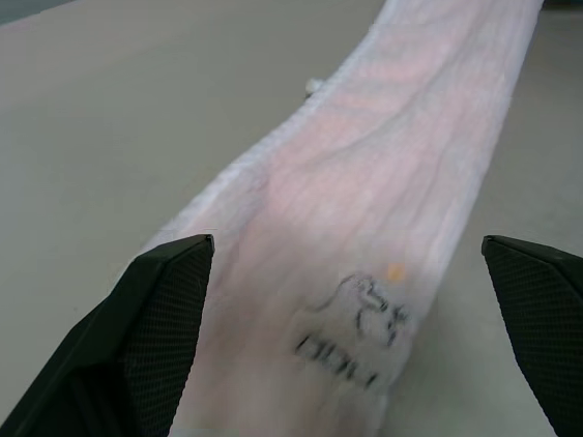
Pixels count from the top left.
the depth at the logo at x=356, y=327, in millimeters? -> ~161 millimeters.
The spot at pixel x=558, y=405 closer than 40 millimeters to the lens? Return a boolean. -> False
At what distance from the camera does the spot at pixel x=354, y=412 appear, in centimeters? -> ~14 centimeters.
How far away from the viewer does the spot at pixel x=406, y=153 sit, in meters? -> ~0.23 meters.
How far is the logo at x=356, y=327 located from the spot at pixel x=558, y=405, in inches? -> ~4 inches.
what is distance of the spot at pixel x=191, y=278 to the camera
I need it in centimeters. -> ~9 centimeters.
